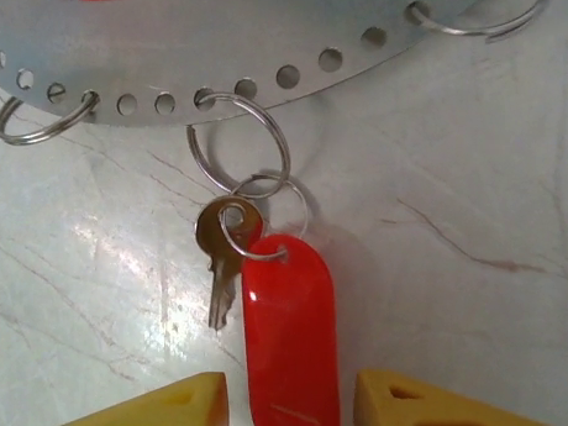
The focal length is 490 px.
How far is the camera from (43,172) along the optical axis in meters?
0.113

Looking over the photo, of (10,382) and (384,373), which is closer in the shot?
(384,373)

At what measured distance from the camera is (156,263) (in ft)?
0.358

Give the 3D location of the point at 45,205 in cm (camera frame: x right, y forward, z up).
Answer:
(-5.7, 11.4, 0.2)

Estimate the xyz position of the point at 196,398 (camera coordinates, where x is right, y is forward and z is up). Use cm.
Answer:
(-1.4, 7.8, -3.0)

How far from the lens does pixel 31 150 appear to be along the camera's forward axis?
0.372 ft

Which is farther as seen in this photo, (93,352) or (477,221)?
(93,352)

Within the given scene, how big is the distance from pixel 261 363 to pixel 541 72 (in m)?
0.076

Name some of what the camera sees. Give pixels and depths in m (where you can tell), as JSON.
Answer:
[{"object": "key", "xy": [222, 241], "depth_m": 0.100}, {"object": "table", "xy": [535, 289], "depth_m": 0.091}, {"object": "small ring", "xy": [245, 147]}, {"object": "keyring", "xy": [290, 362]}]

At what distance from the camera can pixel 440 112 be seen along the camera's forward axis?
0.300 ft

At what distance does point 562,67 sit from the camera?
86mm

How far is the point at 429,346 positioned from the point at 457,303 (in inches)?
0.41

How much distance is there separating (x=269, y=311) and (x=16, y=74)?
0.073m

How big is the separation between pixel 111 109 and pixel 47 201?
0.033m

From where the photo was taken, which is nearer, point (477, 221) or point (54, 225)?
point (477, 221)

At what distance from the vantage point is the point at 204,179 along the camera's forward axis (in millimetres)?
104

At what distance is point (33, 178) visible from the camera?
114 mm

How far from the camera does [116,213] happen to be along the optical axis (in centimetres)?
11.0
